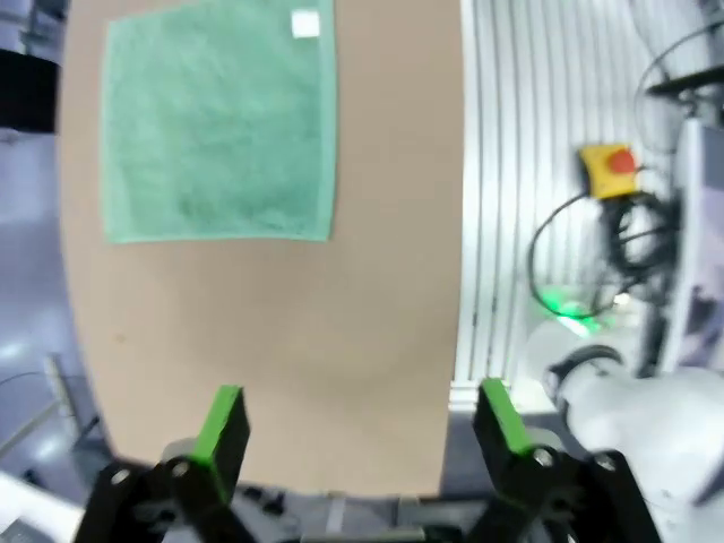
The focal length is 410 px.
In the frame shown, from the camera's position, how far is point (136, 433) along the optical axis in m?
0.615

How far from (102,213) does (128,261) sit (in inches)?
3.33

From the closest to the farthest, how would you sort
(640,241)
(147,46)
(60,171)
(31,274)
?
(147,46) → (60,171) → (640,241) → (31,274)

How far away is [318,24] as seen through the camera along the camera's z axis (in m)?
0.430

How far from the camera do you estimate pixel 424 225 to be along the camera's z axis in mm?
483

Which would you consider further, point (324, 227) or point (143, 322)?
point (143, 322)

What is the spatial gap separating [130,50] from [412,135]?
0.415 metres

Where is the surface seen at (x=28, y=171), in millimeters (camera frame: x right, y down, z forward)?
(-1574, -512, 1434)

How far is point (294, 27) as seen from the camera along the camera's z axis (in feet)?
1.421

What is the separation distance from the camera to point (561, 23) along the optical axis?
515mm

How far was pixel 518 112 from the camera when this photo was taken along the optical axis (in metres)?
0.566

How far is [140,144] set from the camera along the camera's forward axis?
483mm

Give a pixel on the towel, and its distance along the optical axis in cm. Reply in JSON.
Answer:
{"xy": [221, 126], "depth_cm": 47.0}

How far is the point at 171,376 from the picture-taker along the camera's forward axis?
1.872 ft

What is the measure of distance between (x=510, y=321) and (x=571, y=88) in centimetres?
40.0

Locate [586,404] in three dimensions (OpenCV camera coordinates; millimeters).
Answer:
(273, 151, 429)

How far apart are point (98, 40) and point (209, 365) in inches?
20.69

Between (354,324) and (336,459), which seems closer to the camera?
(354,324)
